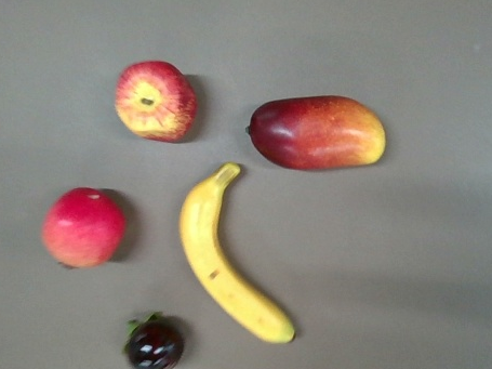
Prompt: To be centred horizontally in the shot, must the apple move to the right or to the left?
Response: Right.

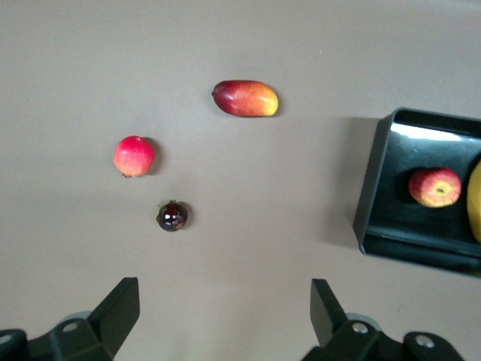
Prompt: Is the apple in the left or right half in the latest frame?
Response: Right.

